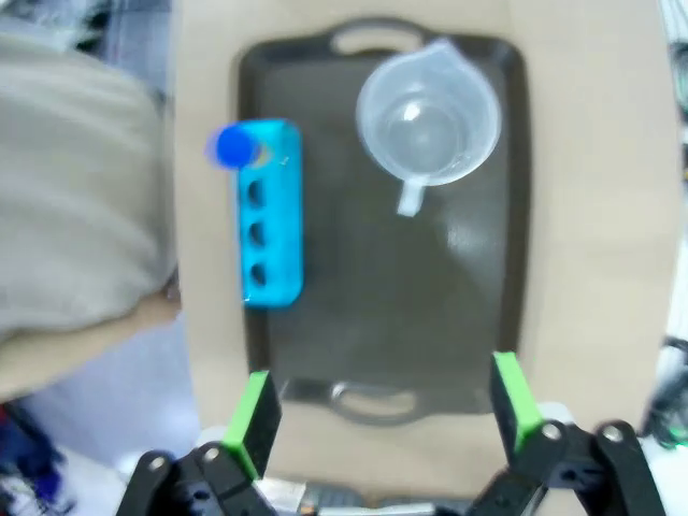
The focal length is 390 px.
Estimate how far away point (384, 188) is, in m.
0.379
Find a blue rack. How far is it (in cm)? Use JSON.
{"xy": [269, 216], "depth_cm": 34.3}
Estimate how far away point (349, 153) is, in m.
0.377
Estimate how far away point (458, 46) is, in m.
0.328
